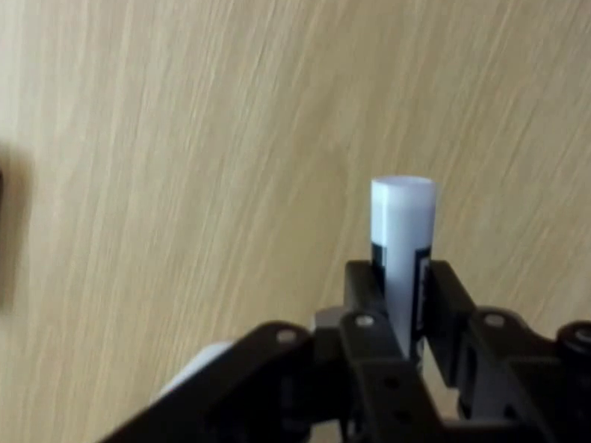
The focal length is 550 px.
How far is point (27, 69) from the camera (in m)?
0.41
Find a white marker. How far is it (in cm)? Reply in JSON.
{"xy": [403, 193], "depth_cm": 15.0}
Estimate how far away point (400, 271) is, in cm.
15.4
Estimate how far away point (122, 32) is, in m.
0.36
